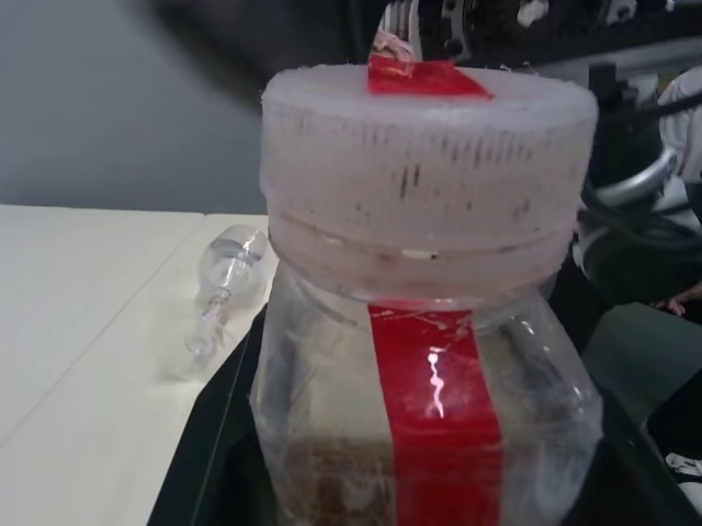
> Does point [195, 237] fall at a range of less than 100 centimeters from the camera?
Yes.
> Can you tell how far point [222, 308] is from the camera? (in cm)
Roughly 40.8 centimeters.
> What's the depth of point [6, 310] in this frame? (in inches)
16.2 inches.
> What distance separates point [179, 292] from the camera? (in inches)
The camera is 17.4 inches from point [179, 292].
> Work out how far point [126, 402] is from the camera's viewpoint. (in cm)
32.3 centimeters or so.
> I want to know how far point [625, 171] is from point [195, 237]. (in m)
About 0.474 meters, straight-line.
